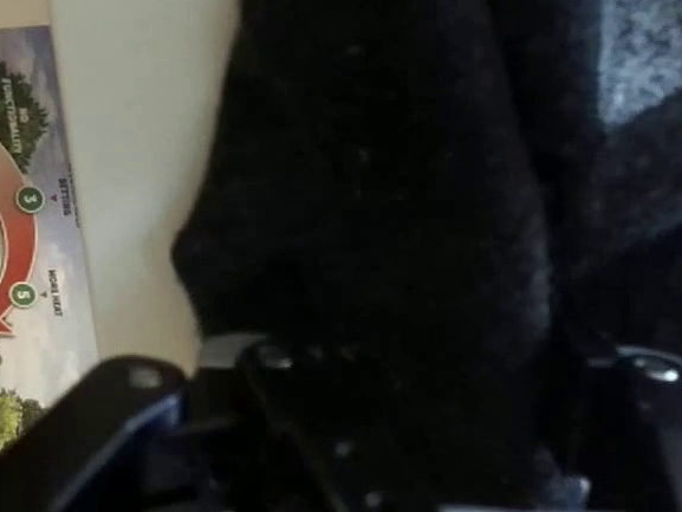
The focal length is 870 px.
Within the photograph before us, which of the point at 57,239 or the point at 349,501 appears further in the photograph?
the point at 57,239

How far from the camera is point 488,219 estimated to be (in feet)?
0.436

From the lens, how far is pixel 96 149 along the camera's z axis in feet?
0.516

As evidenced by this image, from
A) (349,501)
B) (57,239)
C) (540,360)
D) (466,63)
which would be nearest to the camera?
(349,501)

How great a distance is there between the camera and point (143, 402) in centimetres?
11.1

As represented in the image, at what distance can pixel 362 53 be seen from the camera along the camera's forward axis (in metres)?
0.135

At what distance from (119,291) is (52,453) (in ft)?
0.236

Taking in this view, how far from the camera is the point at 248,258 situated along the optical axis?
0.504ft

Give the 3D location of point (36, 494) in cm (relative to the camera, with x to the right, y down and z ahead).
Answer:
(-3.3, 2.6, 9.2)

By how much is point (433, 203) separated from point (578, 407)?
3.9cm

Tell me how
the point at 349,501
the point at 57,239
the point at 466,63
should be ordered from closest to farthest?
the point at 349,501 → the point at 466,63 → the point at 57,239

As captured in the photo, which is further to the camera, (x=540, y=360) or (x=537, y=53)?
(x=540, y=360)

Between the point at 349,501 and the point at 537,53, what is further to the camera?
the point at 537,53

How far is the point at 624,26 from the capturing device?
13.4 centimetres

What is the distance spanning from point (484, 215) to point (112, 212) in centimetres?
7.1

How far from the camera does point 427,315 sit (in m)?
0.140

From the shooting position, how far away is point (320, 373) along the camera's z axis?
12.4 centimetres

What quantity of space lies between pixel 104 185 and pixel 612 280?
0.091 meters

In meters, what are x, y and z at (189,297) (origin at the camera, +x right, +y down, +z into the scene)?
(-0.029, 0.008, 0.165)

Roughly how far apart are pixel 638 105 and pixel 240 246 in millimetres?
69

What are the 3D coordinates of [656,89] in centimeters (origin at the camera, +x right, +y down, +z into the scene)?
(4.8, -2.6, 13.7)

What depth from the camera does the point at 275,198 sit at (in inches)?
5.83

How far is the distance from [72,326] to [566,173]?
0.271m
